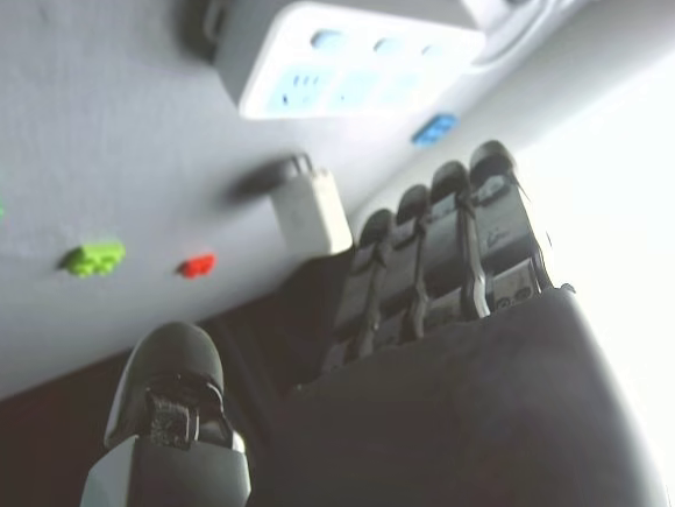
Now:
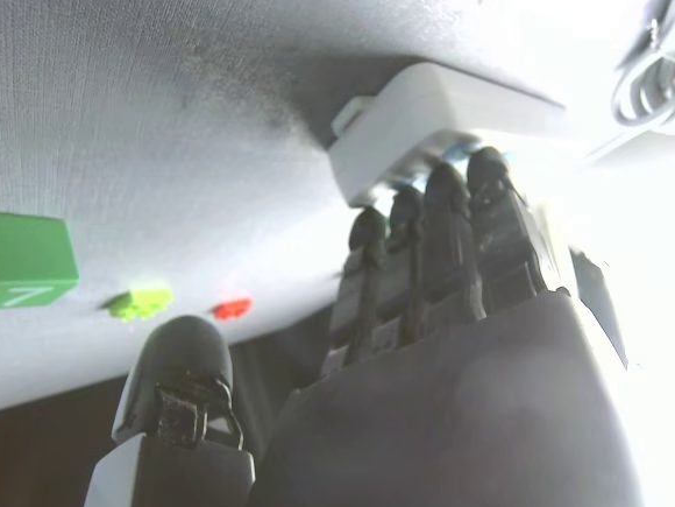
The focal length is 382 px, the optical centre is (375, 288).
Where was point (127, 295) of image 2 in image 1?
[78, 250]
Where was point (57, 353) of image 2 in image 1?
[36, 326]
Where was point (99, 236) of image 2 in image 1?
[22, 178]
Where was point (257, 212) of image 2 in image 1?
[173, 144]
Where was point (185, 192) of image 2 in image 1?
[88, 123]
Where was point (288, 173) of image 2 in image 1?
[185, 94]
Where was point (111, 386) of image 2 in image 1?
[107, 365]
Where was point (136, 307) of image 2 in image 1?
[90, 262]
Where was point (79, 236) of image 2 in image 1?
[3, 179]
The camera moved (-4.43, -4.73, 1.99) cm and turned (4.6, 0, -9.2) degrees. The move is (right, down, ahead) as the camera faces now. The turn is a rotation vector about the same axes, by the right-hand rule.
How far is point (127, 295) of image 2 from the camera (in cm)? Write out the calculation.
Match in image 1: (78, 250)
Lens distortion: small
With the camera's turn undone = (78, 250) rotated by (-4.6, 0, 9.2) degrees = (88, 234)
Parallax in y = 234 − 295 = -61 px
Pixels from centre = 234 − 288 = -54 px
Depth = (focal length × move down − pixels from centre × move ahead) ÷ parallax = (382 × (-4.73) − (-54) × 1.99) ÷ (-61) = (-1806.86 − (-107.46)) ÷ (-61) = -1699.4 ÷ (-61) = 27.9 cm
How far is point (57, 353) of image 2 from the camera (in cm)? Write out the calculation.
Match in image 1: (36, 326)
Lens distortion: small
With the camera's turn undone = (36, 326) rotated by (-4.6, 0, 9.2) degrees = (30, 302)
Parallax in y = 302 − 353 = -51 px
Pixels from centre = 302 − 288 = 14 px
Depth = (focal length × move down − pixels from centre × move ahead) ÷ parallax = (382 × (-4.73) − 14 × 1.99) ÷ (-51) = (-1806.86 − 27.86) ÷ (-51) = -1834.72 ÷ (-51) = 36.0 cm
